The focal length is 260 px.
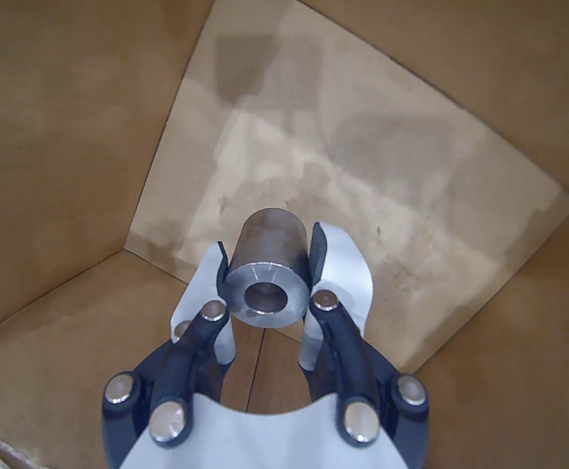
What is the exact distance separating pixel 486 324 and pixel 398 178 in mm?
145

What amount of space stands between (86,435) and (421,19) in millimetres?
263

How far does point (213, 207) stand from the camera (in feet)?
0.68

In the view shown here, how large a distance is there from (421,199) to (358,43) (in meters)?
0.12

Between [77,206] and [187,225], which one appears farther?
[187,225]

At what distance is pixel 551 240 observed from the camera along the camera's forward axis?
19.6cm

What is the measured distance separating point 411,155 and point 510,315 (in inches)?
5.85

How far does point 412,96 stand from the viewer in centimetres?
17.7

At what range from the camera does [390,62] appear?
0.549 ft

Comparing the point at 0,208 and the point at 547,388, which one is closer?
the point at 0,208

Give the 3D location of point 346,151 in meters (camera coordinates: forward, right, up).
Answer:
(0.188, 0.045, 0.059)

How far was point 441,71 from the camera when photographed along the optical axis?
15.0 cm

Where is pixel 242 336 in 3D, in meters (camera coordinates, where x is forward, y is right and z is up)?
(0.215, -0.035, -0.087)

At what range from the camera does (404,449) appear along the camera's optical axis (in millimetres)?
63

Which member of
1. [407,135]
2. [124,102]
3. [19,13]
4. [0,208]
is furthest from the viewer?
[407,135]

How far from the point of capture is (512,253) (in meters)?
0.20

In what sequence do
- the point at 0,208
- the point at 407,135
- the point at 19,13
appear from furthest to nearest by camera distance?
the point at 407,135 > the point at 0,208 > the point at 19,13

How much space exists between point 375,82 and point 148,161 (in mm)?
175

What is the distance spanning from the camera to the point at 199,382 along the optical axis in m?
0.07

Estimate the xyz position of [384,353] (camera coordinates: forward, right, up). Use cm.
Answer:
(24.3, 9.3, -11.3)

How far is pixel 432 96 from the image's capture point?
175 mm

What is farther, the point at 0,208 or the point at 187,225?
the point at 187,225

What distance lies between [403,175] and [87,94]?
7.75 inches
